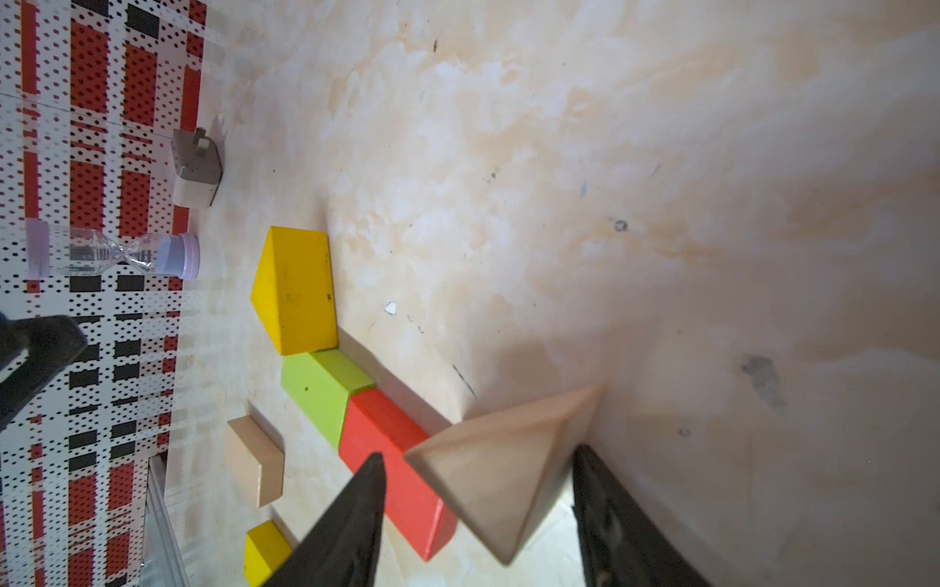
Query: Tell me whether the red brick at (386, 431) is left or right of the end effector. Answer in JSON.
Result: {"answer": "left"}
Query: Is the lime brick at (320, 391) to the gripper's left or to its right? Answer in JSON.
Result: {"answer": "left"}
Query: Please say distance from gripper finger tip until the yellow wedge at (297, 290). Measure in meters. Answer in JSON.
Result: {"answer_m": 0.118}
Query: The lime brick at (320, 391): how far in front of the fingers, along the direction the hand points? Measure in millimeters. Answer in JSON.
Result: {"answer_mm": 56}
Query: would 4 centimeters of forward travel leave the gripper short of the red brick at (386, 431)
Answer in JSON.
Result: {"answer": false}
